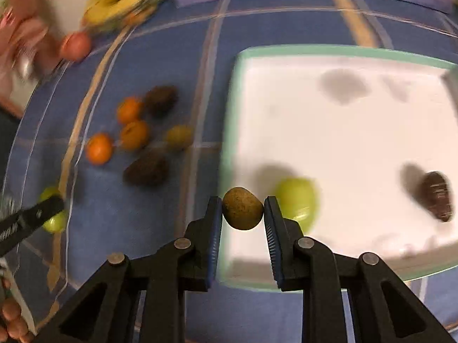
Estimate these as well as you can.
width of the brown kiwi @ [242, 212] in mm?
=> 25 mm
What is the depth value of the white tray @ [412, 122] in mm?
=> 183 mm
Estimate depth: the green fruit @ [298, 199]. Answer in mm.
=> 153 mm
